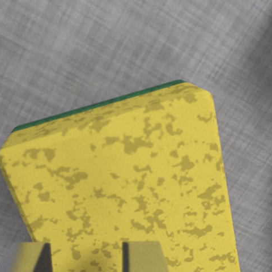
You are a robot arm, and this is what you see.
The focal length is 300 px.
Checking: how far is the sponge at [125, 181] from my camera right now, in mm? 91 mm
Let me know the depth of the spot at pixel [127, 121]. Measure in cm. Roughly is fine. 9 cm
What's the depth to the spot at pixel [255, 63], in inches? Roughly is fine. 4 in
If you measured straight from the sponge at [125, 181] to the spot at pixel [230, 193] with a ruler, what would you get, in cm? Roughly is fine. 6 cm
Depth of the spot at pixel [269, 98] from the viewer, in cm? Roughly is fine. 12 cm
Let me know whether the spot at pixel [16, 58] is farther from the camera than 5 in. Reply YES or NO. NO
